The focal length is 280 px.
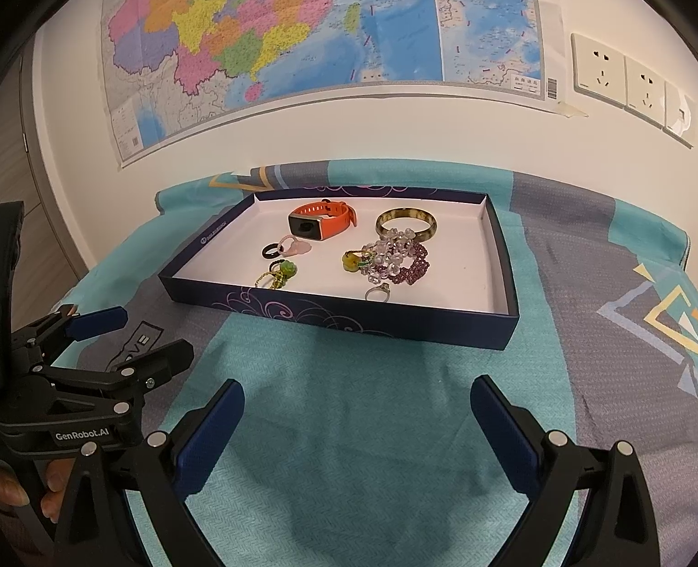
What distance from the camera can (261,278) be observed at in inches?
9.63

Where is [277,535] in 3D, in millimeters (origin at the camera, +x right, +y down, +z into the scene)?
(-35, 117, 87)

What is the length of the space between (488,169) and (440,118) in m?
0.091

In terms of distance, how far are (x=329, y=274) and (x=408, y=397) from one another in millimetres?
126

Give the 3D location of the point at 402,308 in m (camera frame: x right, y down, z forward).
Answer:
(0.031, 0.014, 0.155)

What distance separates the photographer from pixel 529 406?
0.121 metres

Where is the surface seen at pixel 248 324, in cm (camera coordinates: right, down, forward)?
(-7.7, 3.0, 20.3)

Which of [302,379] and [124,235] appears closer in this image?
[302,379]

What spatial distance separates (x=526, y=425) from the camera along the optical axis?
0.065m

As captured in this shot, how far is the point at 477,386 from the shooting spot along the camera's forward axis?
0.100 m

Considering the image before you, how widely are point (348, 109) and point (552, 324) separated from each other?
0.350m

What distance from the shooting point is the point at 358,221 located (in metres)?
0.299

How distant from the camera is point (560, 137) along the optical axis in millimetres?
248

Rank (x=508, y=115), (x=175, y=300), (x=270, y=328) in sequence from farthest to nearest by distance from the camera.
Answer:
(x=508, y=115) → (x=175, y=300) → (x=270, y=328)

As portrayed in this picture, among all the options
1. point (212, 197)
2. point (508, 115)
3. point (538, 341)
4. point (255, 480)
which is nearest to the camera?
point (255, 480)

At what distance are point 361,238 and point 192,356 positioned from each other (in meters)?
0.189

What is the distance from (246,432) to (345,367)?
72 millimetres

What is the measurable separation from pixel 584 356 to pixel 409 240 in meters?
0.168

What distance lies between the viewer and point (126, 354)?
189 millimetres

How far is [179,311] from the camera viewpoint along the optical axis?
0.226 m

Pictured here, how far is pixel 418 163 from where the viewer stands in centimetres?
33.9

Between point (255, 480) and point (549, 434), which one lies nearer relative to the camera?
point (549, 434)

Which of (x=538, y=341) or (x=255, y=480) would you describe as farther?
(x=538, y=341)
